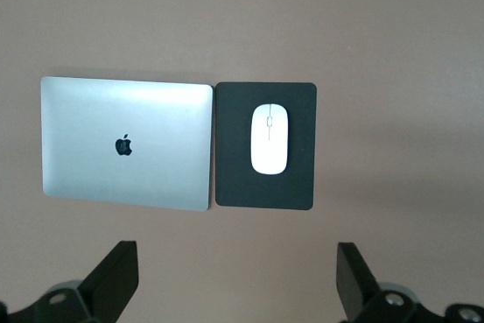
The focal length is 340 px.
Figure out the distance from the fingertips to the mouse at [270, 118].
38.1 cm.
